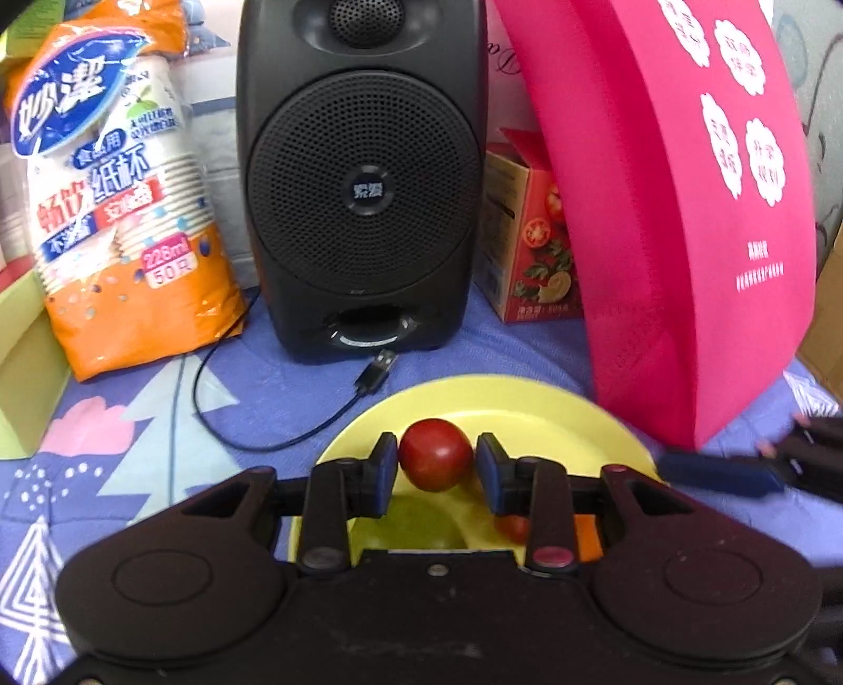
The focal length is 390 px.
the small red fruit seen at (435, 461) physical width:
2.8 centimetres
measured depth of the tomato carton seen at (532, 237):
23.8 centimetres
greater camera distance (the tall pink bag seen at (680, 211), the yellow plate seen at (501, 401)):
the yellow plate
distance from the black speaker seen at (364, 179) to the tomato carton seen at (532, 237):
11.6 centimetres
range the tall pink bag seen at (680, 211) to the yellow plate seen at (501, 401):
13.4 centimetres
